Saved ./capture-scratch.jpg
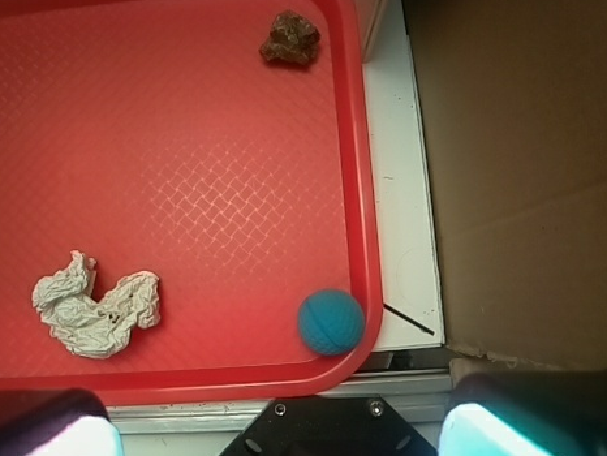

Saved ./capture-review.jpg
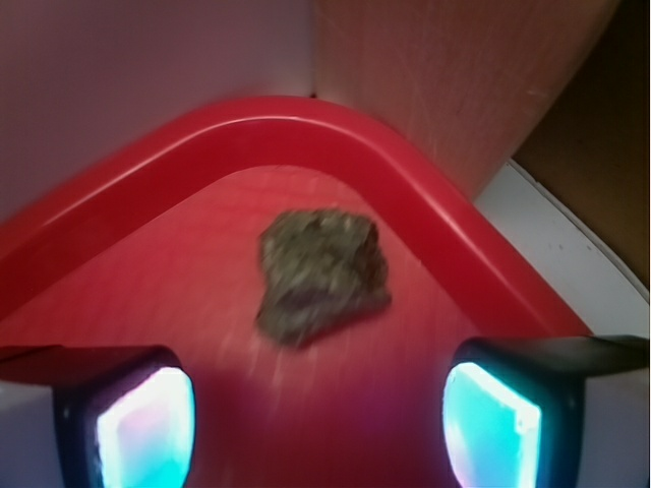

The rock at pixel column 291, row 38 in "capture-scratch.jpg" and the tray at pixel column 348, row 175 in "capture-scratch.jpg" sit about 10.2 centimetres from each other.
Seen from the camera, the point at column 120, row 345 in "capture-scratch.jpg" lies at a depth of 26.4 centimetres.
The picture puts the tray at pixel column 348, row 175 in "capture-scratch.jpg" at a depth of 29.8 centimetres.
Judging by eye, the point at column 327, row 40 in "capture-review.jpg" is 11.8 centimetres from the camera.
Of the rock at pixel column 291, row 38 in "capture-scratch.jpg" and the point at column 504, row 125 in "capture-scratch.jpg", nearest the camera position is the point at column 504, row 125 in "capture-scratch.jpg".
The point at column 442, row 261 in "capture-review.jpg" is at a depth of 10.4 centimetres.
